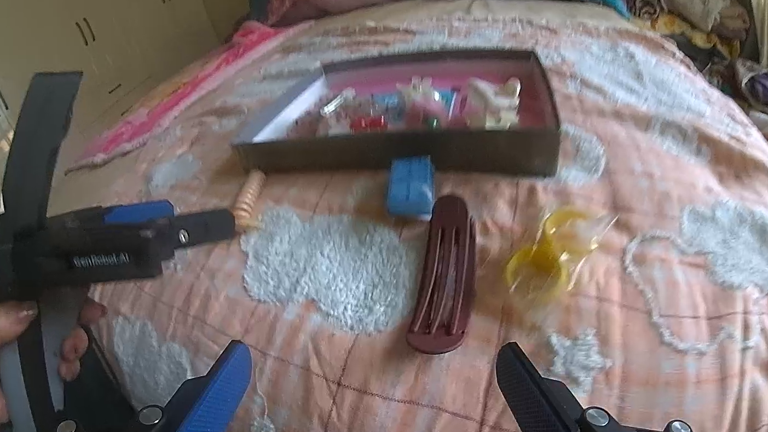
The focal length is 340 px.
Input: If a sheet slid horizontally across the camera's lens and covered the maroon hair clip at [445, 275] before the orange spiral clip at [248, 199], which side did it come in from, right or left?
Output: right
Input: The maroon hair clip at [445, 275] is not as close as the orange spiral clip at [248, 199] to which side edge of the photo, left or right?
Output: left
